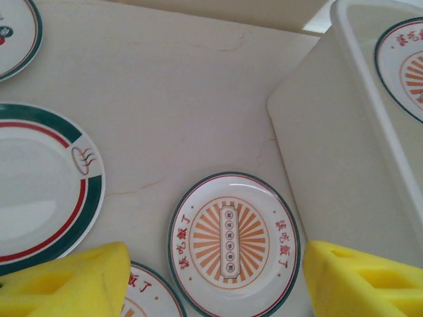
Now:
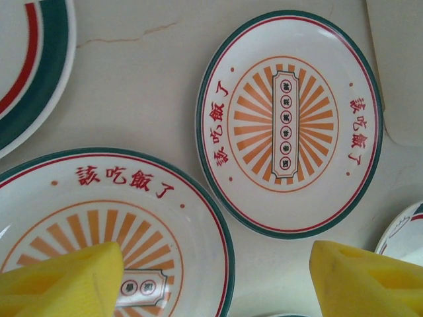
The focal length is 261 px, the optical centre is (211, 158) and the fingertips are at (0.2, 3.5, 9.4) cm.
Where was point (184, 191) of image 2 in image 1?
[158, 287]
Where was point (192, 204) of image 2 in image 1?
[163, 297]
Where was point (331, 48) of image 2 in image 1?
[258, 191]
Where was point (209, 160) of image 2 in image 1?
[175, 265]
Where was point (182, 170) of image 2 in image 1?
[157, 272]
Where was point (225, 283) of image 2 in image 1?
out of view
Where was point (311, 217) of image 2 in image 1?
[253, 309]
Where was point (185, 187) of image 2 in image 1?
[159, 284]
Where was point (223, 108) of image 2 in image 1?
[186, 231]
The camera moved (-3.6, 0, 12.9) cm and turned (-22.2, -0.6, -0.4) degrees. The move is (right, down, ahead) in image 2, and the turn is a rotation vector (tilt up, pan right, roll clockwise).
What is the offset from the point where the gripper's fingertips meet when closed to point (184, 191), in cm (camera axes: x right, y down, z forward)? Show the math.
In image 1: (158, 287)
Lens distortion: small, but the point shifts too little to triangulate reliably
Estimated depth: about 17.9 cm
Right of the camera = (x - centre x) * depth / focal length = (184 - 211) * 17.9 / 261 = -1.9 cm
Down from the camera = (y - centre y) * depth / focal length = (191 - 158) * 17.9 / 261 = 2.3 cm
Offset = (right, down, depth) - fingertips = (-1.9, 2.3, 17.9) - (0.2, 3.5, 9.4) = (-2.1, -1.2, 8.5) cm
Between the fingers? no
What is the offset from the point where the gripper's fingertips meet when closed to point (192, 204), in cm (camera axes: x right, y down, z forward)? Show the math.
In image 1: (163, 297)
Lens distortion: small, but the point shifts too little to triangulate reliably
Estimated depth: about 18.3 cm
Right of the camera = (x - centre x) * depth / focal length = (192 - 211) * 18.3 / 261 = -1.3 cm
Down from the camera = (y - centre y) * depth / focal length = (204 - 158) * 18.3 / 261 = 3.2 cm
Offset = (right, down, depth) - fingertips = (-1.3, 3.2, 18.3) - (0.2, 3.5, 9.4) = (-1.5, -0.3, 8.9) cm
Between the fingers? no
